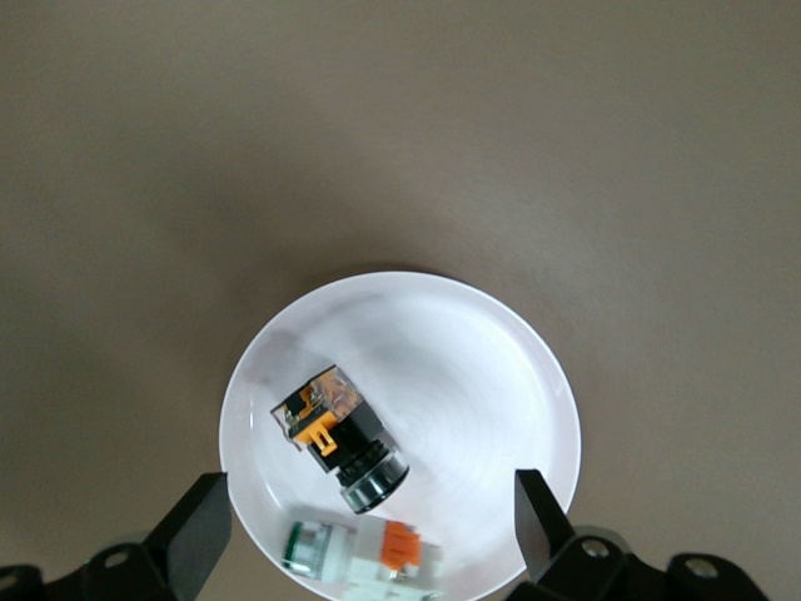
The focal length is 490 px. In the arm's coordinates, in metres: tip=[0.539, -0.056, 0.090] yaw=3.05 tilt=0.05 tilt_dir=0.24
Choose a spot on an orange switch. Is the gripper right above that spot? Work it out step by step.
Orange switch: pixel (338, 438)
Where the gripper would land: (390, 391)
Gap right in the picture ~ -0.022 m
Gap up in the picture ~ -0.012 m
Picture right, in the arm's axes = (cos(yaw), sin(yaw)) = (cos(3.05), sin(3.05)) = (-0.996, 0.091)
Picture up, in the arm's axes = (-sin(yaw), cos(yaw)) = (-0.091, -0.996)
Move = gap right * picture right + gap up * picture up = -0.022 * (-0.996, 0.091) + (-0.012) * (-0.091, -0.996) = (0.023, 0.010) m
Goal = tip + move = (0.539, -0.056) + (0.023, 0.010) = (0.562, -0.046) m
Length of the move = sqrt(0.023**2 + 0.010**2) = 0.025 m
Lined up (within 0.02 m)? 0.025 >= 0.02, so no
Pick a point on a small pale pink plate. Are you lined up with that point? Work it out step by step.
Small pale pink plate: pixel (476, 376)
Where the gripper would land: (390, 391)
Gap right in the picture ~ 0.045 m
Gap up in the picture ~ 0.008 m
Picture right, in the arm's axes = (cos(yaw), sin(yaw)) = (cos(3.05), sin(3.05)) = (-0.996, 0.091)
Picture up, in the arm's axes = (-sin(yaw), cos(yaw)) = (-0.091, -0.996)
Move = gap right * picture right + gap up * picture up = 0.045 * (-0.996, 0.091) + 0.008 * (-0.091, -0.996) = (-0.046, -0.004) m
Goal = tip + move = (0.539, -0.056) + (-0.046, -0.004) = (0.493, -0.060) m
Length of the move = sqrt((-0.046)**2 + (-0.004)**2) = 0.046 m
Lined up (within 0.02 m)? 0.046 >= 0.02, so no
